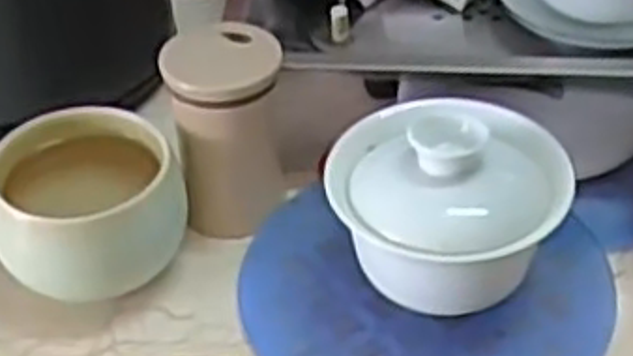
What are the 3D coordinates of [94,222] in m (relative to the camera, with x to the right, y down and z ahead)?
(-0.089, 0.017, 0.444)

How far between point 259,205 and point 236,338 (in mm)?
72

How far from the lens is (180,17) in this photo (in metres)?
0.636

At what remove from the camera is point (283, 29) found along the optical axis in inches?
21.93

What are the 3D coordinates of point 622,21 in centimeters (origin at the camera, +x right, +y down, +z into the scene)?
(13.9, -7.1, 52.6)

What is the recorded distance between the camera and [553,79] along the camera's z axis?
1.823 ft

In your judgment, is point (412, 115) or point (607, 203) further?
point (607, 203)

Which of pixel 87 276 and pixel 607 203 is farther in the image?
pixel 607 203

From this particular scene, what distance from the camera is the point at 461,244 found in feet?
1.380

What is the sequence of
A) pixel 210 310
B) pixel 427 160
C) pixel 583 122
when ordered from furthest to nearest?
1. pixel 583 122
2. pixel 210 310
3. pixel 427 160

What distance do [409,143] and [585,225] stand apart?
0.116 m

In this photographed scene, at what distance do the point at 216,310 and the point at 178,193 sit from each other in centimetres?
5.2

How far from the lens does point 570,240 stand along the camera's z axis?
19.15 inches

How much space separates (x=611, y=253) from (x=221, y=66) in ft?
0.612

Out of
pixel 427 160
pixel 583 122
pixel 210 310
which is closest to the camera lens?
pixel 427 160

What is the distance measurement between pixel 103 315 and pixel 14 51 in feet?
0.499

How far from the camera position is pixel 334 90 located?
1.953 feet

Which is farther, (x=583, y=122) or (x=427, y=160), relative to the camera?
(x=583, y=122)

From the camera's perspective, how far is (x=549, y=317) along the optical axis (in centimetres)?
45.7

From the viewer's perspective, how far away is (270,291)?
472 millimetres

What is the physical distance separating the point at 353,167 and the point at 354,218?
0.020 metres

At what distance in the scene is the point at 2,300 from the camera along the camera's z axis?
479 millimetres

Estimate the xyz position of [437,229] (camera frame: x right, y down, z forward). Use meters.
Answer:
(0.045, 0.019, 0.424)
